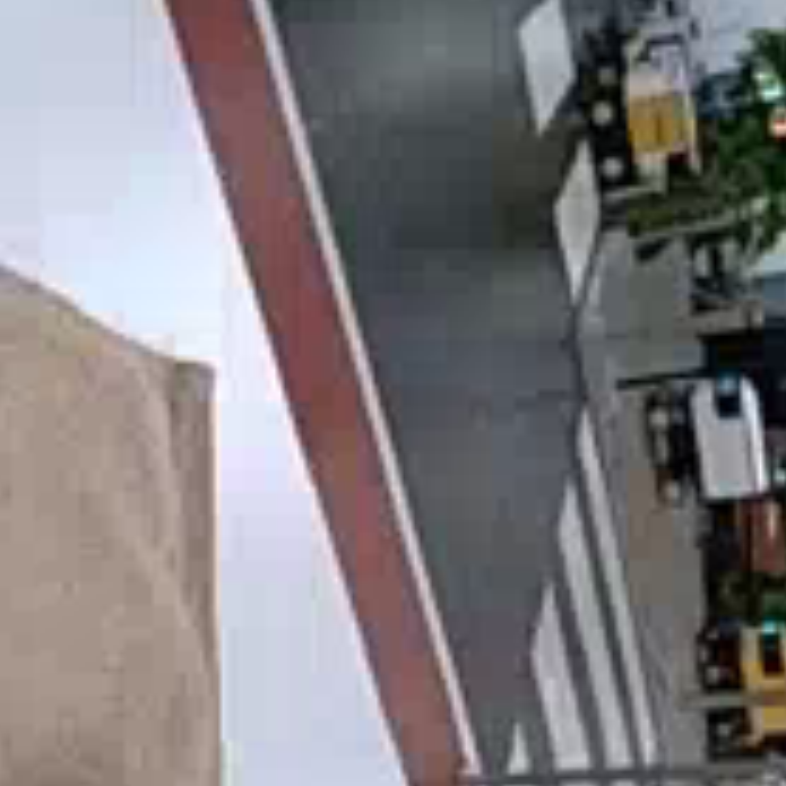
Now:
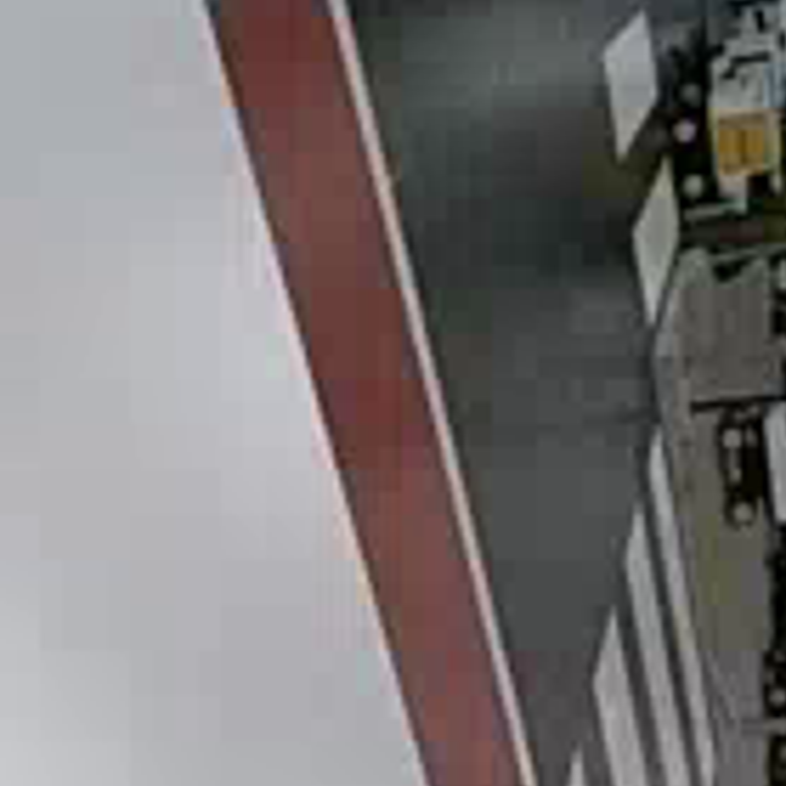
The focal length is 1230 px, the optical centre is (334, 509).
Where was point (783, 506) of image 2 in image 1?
[711, 482]
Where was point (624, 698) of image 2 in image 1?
[563, 671]
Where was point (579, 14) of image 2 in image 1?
out of view
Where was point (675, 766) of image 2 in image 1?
[615, 739]
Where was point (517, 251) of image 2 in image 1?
[439, 220]
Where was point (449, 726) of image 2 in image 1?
[388, 698]
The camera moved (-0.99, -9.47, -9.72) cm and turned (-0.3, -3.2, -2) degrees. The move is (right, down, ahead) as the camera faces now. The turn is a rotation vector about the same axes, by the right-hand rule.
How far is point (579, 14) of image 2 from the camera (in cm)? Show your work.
Same point in image 1: out of view, so can't triangulate
Depth ≈ 574.2 cm
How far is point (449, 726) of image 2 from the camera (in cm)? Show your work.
Same point in image 1: (388, 698)
Lens distortion: small
With the camera's turn undone = (388, 698) rotated by (0.3, 3.2, 2) degrees = (450, 695)
Parallax in y = 695 - 726 = -31 px
Pixels from centre = 695 - 509 = 186 px
Depth = (focal length · move down - pixels from centre · move ahead) / parallax = (1230 · (-9.47) - 186 · (-9.72)) / (-31) = (-11648.1 - (-1807.92)) / (-31) = -9840.18 / (-31) = 317.4 cm
